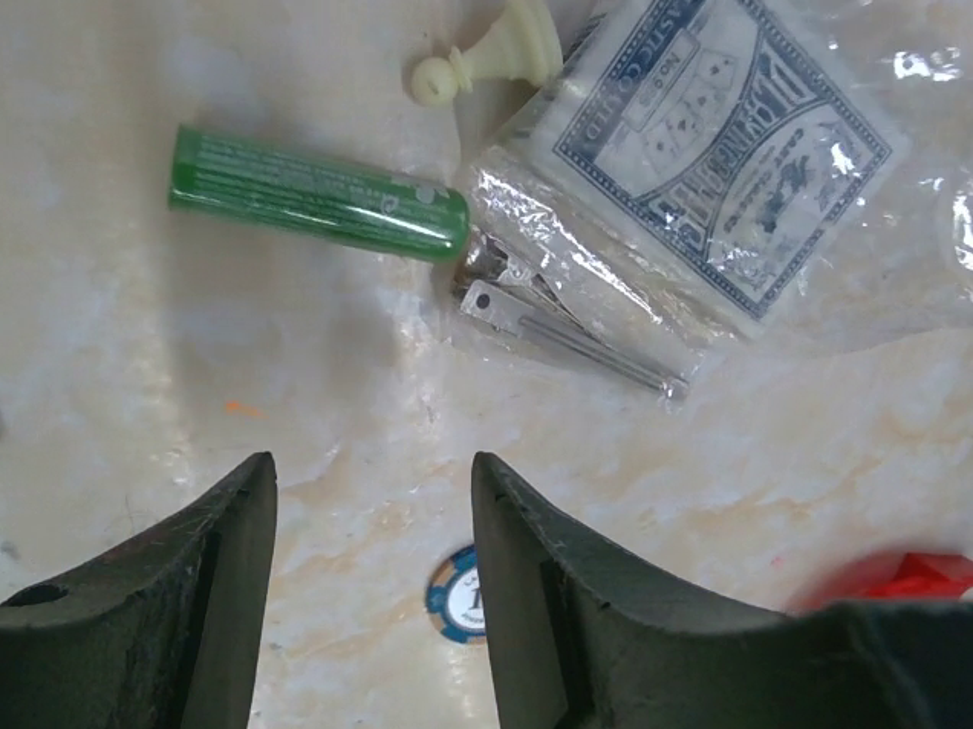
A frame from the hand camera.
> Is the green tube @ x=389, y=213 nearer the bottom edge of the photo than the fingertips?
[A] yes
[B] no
B
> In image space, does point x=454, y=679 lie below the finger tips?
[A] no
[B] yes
B
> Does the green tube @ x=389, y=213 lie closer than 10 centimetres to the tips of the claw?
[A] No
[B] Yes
B
